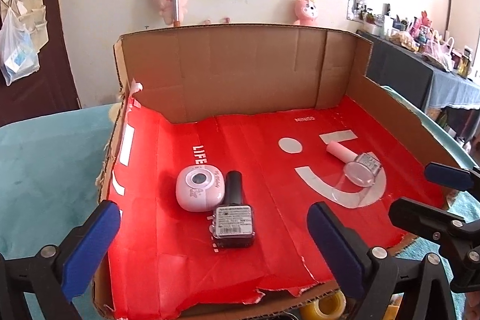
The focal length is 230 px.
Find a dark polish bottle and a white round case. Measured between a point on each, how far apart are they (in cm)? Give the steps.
Dark polish bottle: at (233, 224), depth: about 17.5 cm
White round case: at (200, 189), depth: about 20.1 cm
Gap across the image: about 3.7 cm
Depth gap = 20.1 - 17.5 = 2.6 cm
Straight-line distance = sqrt(gap across the image^2 + depth gap^2) = sqrt(3.7^2 + 2.6^2) = 4.5 cm
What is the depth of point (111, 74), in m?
1.27
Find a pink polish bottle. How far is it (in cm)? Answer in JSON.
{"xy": [347, 154], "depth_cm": 24.7}
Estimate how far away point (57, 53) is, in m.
1.02
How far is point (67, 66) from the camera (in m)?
1.16
